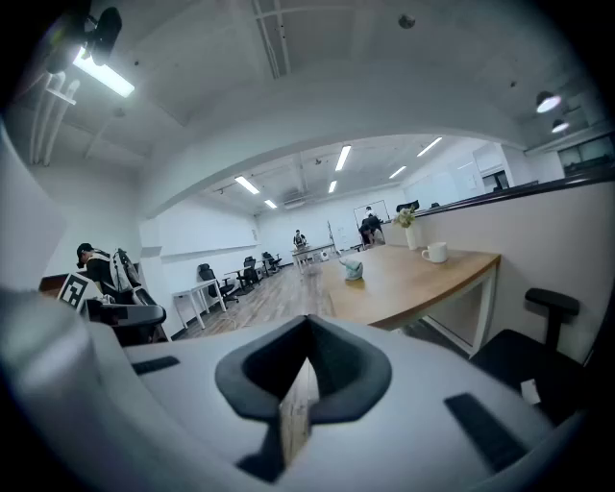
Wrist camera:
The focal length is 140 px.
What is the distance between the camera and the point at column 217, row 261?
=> 12.4 feet.
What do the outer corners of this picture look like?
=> Dark, with a rounded vignette
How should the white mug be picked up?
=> Gently by its handle, keeping it upright
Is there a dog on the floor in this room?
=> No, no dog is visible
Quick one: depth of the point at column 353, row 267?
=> 2.5 feet.
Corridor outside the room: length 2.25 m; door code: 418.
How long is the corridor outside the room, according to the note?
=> The corridor is 2.25 m long.
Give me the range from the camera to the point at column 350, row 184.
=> 18.3 feet.
